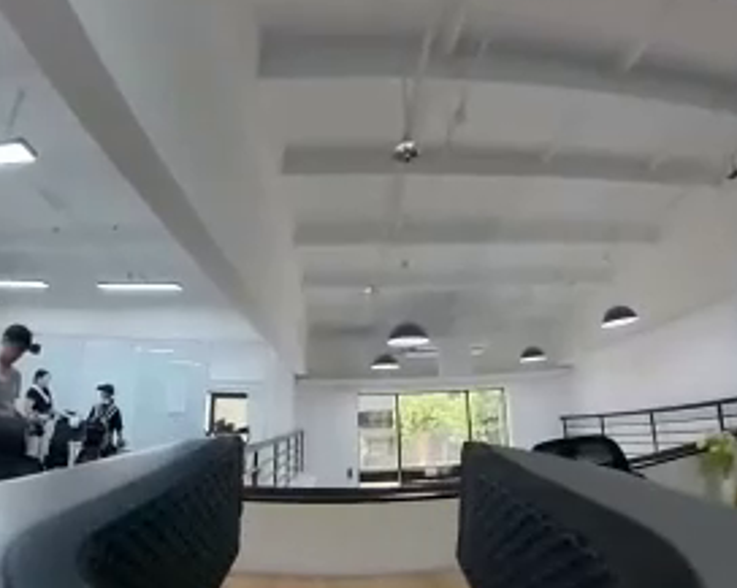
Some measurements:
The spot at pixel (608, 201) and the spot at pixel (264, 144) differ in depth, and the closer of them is the spot at pixel (264, 144).
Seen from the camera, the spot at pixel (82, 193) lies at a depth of 4.28 m.
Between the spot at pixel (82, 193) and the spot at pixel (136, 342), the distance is 2.43 m.
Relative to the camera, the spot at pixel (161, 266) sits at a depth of 5.79 m.
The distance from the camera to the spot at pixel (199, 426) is 5.53 m.
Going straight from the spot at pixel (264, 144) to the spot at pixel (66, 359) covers 4.89 m.
